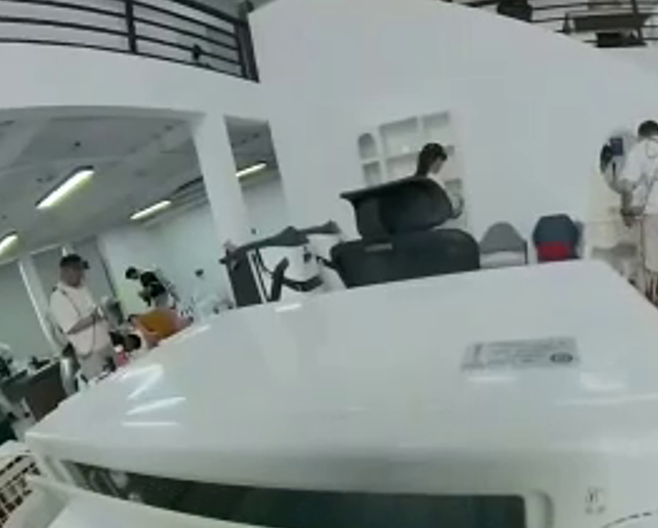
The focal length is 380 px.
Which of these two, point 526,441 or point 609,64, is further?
point 609,64

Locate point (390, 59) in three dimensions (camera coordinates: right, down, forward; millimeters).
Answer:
(522, -2056, 3733)

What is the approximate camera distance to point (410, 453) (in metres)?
0.109

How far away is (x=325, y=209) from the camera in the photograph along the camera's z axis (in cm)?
432.6

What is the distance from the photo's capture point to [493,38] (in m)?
3.330

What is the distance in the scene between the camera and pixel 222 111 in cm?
399.6

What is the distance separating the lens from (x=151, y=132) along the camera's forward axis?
4416mm

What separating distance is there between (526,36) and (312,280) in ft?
10.096

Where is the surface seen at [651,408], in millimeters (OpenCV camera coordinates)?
(99, 40, 83)

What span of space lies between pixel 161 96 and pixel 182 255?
4812 mm

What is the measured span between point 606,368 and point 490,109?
3900mm

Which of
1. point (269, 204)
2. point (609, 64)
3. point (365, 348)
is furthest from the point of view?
point (269, 204)

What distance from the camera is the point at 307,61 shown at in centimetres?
416.9

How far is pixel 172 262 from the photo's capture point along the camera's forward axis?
7858mm

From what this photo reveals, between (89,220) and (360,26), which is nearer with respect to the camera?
(360,26)

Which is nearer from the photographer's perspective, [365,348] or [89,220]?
[365,348]

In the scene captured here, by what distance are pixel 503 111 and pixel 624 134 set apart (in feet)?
3.961

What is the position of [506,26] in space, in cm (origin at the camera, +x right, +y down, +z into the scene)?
(152.1, -237.7, 327.9)

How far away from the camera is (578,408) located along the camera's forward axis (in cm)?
9.7

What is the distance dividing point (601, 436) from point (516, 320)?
0.260 feet

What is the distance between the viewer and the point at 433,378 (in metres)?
0.133

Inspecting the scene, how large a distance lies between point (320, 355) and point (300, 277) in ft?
10.724

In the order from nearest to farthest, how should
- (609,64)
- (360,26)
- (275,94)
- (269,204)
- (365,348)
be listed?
1. (365,348)
2. (609,64)
3. (360,26)
4. (275,94)
5. (269,204)
